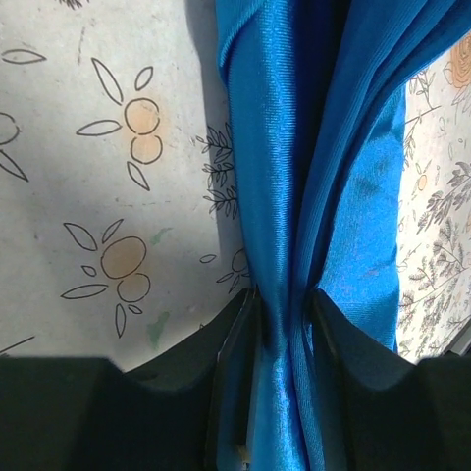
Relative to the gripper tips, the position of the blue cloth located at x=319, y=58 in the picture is higher.
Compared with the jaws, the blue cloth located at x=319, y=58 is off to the right.
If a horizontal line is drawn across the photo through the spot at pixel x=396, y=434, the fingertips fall above it.
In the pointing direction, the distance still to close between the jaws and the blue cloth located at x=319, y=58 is 4.0 cm.
